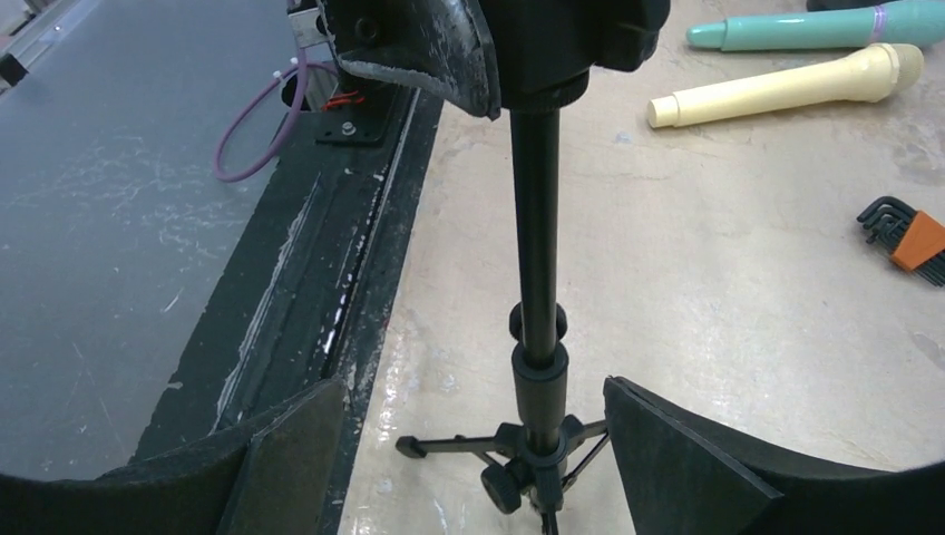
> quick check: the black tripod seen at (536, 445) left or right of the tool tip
right
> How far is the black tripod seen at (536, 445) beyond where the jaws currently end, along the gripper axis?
approximately 1.4 centimetres
